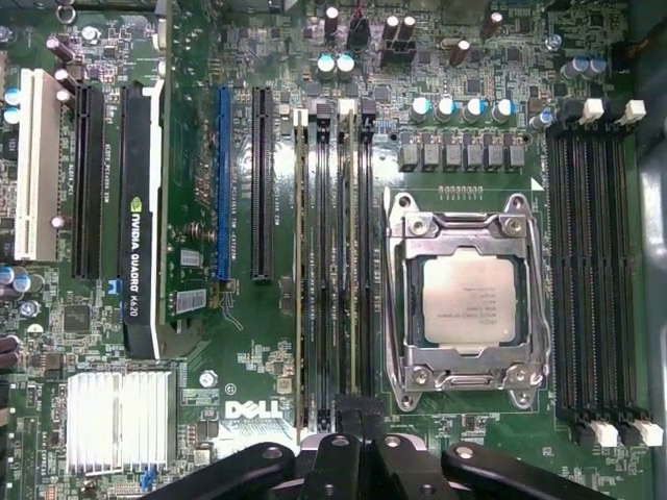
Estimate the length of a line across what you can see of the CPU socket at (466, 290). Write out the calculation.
Real size ≈ 8.3 cm
Edge pixels: (466, 213), (466, 390)
Apparent size = 390 − 213 = 177 px
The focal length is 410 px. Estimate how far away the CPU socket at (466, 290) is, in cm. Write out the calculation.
Distance from the camera = focal length × real size / apparent size = 410 × 8.3 / 177 = 19.2 cm
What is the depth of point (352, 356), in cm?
19.2
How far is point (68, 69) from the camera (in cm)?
19.5
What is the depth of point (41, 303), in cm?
19.1
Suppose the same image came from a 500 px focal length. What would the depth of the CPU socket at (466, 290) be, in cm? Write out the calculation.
Distance from the camera = focal length × real size / apparent size = 500 × 8.3 / 177 = 23.4 cm
